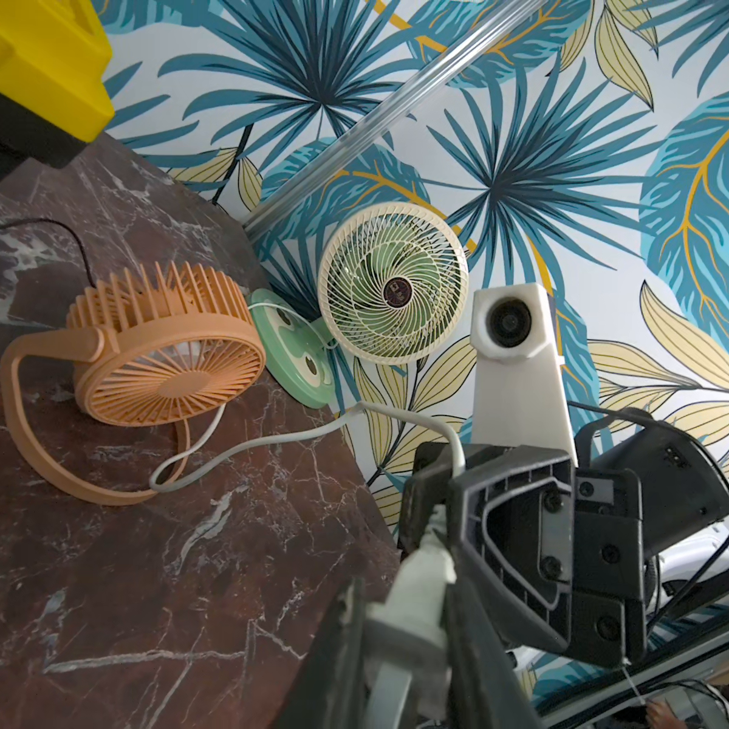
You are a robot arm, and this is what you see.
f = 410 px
Determine the left-right offset of the white plug located at (420, 587) from the fingertips. I need it in mm. Roughly is fine. Tell me briefly.
=> Around 4 millimeters right.
Say the depth of the white plug located at (420, 587). I need it in mm. Roughly is fine. Tell me briefly.
=> About 89 millimeters.
Up or down, and how much, to bring the fingers in line with the white plug located at (420, 587) in the wrist camera picture? I need it in mm. Roughly is fine. Answer in a sentence.
=> You need 7 millimeters up.
